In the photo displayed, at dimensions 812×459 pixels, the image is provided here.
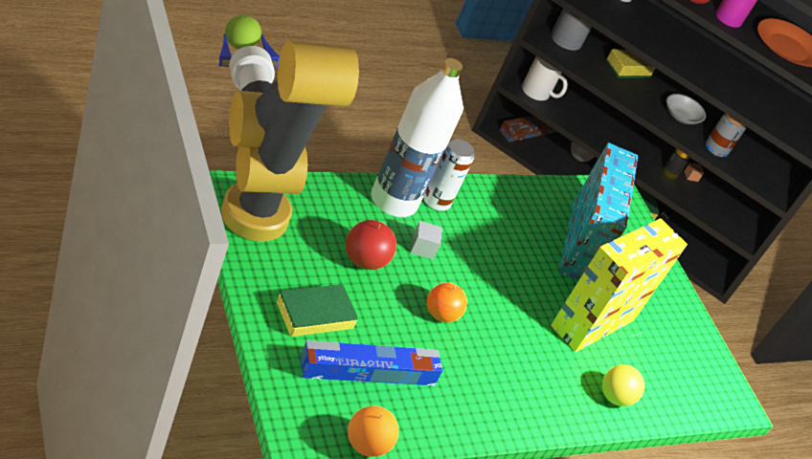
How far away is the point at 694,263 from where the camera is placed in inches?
126.90

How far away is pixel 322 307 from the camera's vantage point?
184.7cm

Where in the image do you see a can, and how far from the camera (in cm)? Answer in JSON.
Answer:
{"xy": [449, 174], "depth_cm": 206.5}

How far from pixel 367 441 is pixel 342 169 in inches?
57.65

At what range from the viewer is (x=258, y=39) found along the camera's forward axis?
207.1 centimetres

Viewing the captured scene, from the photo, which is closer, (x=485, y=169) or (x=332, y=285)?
(x=332, y=285)

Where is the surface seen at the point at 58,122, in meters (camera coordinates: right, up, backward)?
(-0.832, 0.256, -2.856)

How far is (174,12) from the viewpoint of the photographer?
129.52 inches

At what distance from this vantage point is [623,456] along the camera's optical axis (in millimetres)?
2692

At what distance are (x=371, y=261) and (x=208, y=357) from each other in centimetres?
72.5

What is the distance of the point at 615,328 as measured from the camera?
2049 millimetres

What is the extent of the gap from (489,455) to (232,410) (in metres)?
0.813

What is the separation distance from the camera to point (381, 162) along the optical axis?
3131 millimetres

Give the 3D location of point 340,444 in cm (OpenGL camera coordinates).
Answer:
(-9.4, -30.9, -171.5)

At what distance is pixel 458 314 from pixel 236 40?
611mm

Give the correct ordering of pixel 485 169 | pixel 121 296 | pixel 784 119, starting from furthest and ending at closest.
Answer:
pixel 485 169 > pixel 784 119 > pixel 121 296

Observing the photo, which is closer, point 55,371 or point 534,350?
point 534,350

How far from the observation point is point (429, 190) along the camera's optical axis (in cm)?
211.1

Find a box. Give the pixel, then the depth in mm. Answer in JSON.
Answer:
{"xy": [370, 363], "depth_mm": 1783}
